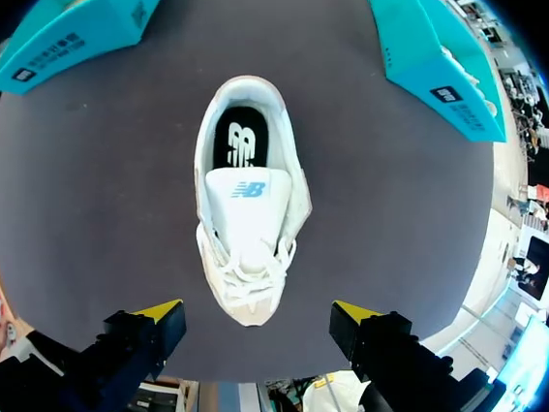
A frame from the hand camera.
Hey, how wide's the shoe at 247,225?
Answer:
9.2 cm
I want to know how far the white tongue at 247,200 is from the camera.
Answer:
16.5 cm
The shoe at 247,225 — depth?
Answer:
17.6 cm
